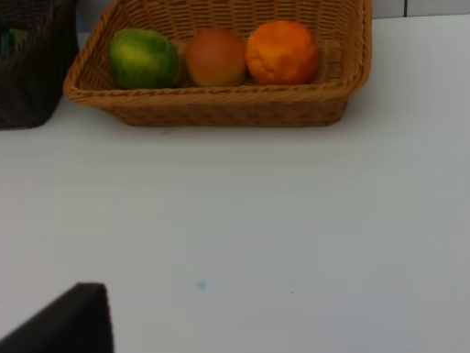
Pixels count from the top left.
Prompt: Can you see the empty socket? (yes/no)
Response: no

Prompt: Where in the image do you see the tan basket, and how far from the camera (in m)?
Response: 225,106, 0.520 m

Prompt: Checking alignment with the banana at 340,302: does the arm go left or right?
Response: The camera can't see the banana from here.

